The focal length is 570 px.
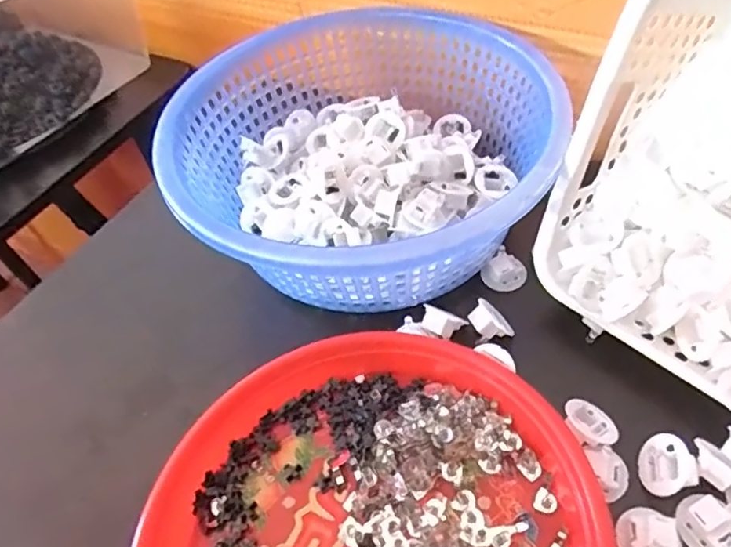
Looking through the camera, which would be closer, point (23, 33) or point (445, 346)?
point (445, 346)

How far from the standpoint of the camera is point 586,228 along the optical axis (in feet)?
1.199

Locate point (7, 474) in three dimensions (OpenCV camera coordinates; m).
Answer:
(-0.222, 0.126, 0.372)

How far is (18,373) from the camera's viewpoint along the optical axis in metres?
0.411

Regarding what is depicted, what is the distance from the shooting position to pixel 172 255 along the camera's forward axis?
17.25 inches

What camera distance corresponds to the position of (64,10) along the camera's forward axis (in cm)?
62.5

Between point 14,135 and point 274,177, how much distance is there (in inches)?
10.62

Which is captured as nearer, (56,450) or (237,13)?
(56,450)

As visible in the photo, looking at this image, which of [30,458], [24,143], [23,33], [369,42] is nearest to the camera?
[30,458]

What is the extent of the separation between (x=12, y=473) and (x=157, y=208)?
0.209 metres

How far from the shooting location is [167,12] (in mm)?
633

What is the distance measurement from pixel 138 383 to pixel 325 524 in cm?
16.7

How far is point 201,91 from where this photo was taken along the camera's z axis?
0.443 metres

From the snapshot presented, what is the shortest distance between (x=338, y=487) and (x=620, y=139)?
0.910 ft

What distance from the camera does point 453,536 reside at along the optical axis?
0.304m

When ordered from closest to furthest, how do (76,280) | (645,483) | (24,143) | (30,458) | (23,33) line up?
(645,483), (30,458), (76,280), (24,143), (23,33)

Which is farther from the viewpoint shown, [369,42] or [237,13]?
[237,13]

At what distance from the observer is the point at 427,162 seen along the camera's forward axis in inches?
17.16

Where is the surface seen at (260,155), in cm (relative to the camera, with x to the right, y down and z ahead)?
(-8.6, -9.7, 47.6)

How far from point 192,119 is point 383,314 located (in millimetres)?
202

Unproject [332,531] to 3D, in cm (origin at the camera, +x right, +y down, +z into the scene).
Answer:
(-1.8, 14.3, 31.8)

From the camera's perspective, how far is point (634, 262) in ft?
1.132

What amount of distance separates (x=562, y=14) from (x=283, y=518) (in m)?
0.403
